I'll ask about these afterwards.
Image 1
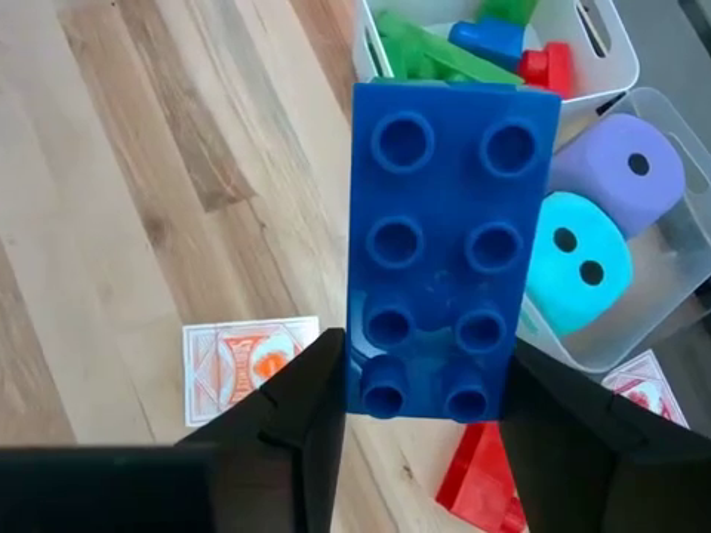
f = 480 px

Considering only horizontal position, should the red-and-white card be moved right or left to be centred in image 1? left
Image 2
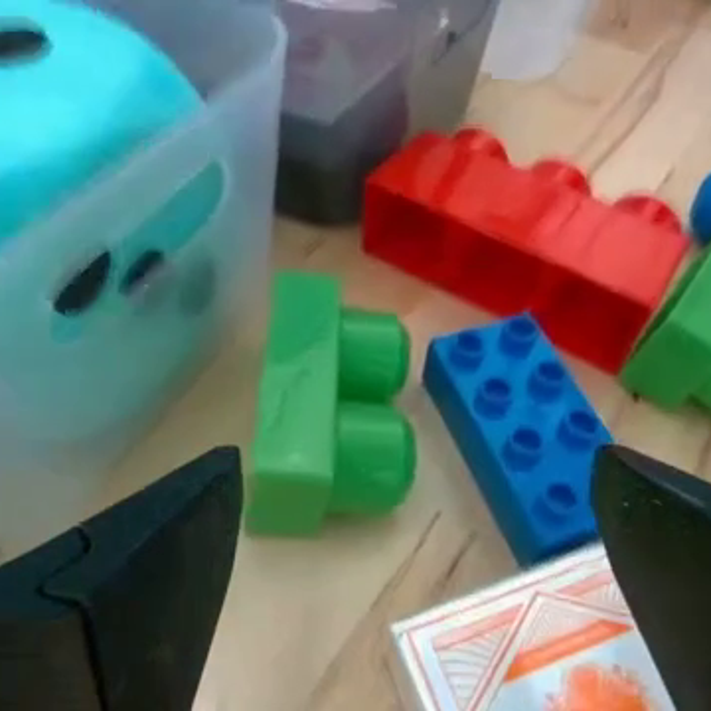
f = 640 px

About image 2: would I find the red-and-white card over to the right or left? right
